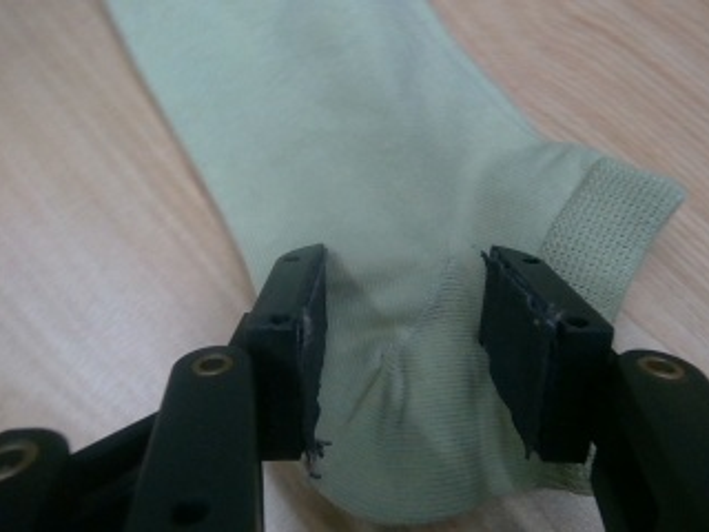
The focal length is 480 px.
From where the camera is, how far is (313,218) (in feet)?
0.33

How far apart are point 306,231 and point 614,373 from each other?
0.06 metres

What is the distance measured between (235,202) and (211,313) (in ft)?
0.09

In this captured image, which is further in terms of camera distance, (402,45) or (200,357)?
(402,45)

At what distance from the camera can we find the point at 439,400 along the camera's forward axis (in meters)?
0.09

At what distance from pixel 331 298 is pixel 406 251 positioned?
0.02 meters

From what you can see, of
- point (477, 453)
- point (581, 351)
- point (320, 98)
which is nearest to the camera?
point (581, 351)

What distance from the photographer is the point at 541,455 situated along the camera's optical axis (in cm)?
7.2

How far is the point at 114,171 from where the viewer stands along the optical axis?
0.12m

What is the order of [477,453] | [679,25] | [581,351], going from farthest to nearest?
[679,25], [477,453], [581,351]

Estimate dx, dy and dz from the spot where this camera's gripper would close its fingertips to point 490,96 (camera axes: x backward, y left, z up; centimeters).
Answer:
(-1.7, -2.7, 5.2)

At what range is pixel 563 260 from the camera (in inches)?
3.51

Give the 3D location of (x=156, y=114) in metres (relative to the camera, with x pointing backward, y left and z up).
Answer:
(-0.130, 0.053, 0.041)

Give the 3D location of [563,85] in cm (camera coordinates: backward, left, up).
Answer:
(-13.3, -5.9, 5.1)

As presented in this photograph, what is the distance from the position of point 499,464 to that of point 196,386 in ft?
0.19

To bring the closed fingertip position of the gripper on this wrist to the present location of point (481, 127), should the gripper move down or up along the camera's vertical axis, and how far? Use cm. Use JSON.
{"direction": "up", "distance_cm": 3.8}

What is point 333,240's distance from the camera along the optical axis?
10.0 centimetres

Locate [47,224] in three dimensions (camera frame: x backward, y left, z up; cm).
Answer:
(-12.0, 7.7, 1.0)

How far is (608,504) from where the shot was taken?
63 millimetres

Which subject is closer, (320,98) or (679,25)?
(320,98)

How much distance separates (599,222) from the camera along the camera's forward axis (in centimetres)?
8.8

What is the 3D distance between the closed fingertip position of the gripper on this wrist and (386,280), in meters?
0.02

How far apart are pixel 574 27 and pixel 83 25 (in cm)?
14.2

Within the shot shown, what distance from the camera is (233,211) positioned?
4.76 inches

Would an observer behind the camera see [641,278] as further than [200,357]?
Yes

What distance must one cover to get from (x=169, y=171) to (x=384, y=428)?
0.08 meters

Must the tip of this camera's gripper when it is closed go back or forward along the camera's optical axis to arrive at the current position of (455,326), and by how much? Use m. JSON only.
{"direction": "back", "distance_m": 0.018}
